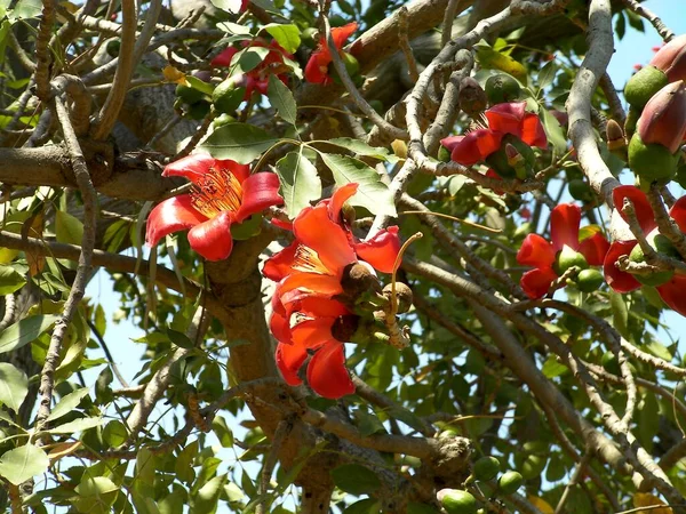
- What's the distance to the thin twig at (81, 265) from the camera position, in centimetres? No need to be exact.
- The camera is 112 cm from the thin twig at (81, 265).
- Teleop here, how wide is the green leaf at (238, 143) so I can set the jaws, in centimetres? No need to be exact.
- It's about 3 cm across.
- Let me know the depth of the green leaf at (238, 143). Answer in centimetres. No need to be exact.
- Around 118 cm.
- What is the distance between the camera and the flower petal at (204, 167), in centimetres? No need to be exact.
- About 121 cm.
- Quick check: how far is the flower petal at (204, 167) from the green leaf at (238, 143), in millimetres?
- About 44 mm, straight-line.
